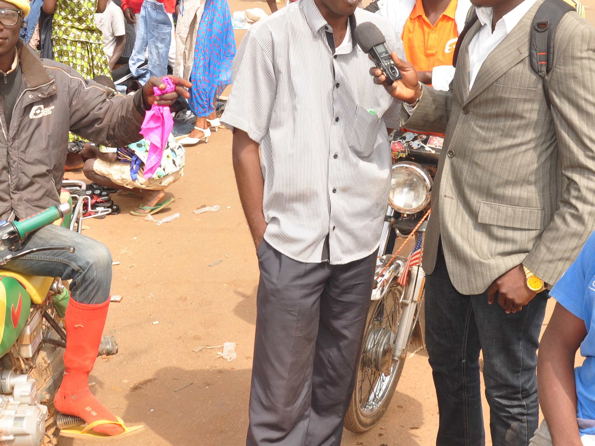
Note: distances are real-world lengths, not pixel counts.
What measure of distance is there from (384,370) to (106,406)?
1.35m

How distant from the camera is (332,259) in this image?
2.72 m

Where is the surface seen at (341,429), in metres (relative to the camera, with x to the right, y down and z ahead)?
(0.19, 0.86, 3.24)

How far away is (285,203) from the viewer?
2670mm

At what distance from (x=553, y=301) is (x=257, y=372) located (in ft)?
9.80

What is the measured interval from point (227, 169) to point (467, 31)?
187 inches

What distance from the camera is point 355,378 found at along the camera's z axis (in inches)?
126

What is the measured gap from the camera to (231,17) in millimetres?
7788

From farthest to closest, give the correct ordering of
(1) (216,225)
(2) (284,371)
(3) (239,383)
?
(1) (216,225), (3) (239,383), (2) (284,371)

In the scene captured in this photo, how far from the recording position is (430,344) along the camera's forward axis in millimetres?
2993

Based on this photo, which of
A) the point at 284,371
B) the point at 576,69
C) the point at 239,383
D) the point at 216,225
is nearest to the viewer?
the point at 576,69

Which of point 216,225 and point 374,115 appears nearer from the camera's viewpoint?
point 374,115

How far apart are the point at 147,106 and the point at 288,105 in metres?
0.79

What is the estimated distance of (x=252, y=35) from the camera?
265cm

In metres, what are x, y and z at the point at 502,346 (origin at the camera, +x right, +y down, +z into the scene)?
(0.71, 0.43, 2.64)

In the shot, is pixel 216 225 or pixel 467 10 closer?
pixel 467 10

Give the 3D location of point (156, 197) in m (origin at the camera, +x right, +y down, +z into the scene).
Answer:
(-1.14, -0.21, 6.41)

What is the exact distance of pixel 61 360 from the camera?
3472mm

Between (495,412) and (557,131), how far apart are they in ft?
3.43

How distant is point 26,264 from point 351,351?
1286mm

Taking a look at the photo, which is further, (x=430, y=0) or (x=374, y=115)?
(x=430, y=0)

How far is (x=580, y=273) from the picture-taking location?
83.2 inches

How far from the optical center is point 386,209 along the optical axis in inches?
115
